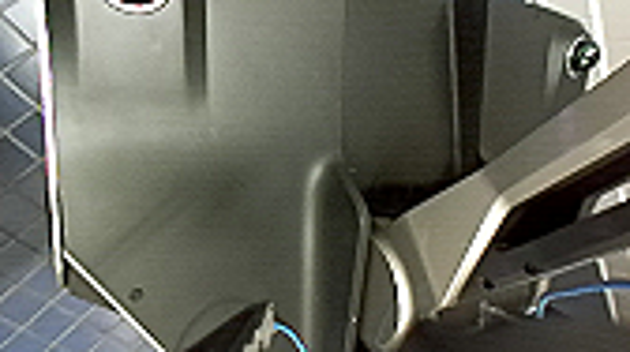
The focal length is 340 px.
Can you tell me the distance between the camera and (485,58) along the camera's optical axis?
1.250 ft

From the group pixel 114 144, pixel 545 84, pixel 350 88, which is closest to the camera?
pixel 114 144

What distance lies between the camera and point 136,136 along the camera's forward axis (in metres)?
0.24

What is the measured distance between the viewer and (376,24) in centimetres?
36.5

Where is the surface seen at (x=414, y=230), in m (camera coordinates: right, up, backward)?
(0.083, -0.036, -0.267)

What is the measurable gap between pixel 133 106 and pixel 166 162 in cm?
4.5

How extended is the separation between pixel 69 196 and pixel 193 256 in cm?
9.5

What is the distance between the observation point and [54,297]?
1.674ft

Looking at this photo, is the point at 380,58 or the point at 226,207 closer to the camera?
the point at 226,207

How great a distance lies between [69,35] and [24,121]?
0.32 meters

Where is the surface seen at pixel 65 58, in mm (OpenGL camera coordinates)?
(-158, 82, -216)

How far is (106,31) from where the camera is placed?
0.22 meters

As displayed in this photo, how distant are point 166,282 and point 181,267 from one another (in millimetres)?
15

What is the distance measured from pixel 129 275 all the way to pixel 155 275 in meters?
0.02

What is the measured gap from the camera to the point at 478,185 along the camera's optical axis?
0.23m

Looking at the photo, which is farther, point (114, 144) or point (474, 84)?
point (474, 84)

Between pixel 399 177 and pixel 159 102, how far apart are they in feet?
0.86

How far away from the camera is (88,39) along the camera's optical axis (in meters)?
0.22

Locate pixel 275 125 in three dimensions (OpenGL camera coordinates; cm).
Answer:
(-2.9, 5.1, -28.4)

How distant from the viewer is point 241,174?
276mm

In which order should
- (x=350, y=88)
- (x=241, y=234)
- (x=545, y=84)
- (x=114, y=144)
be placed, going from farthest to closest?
(x=545, y=84), (x=350, y=88), (x=241, y=234), (x=114, y=144)

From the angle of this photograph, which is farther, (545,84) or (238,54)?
(545,84)

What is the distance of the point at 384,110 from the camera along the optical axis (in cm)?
37.0
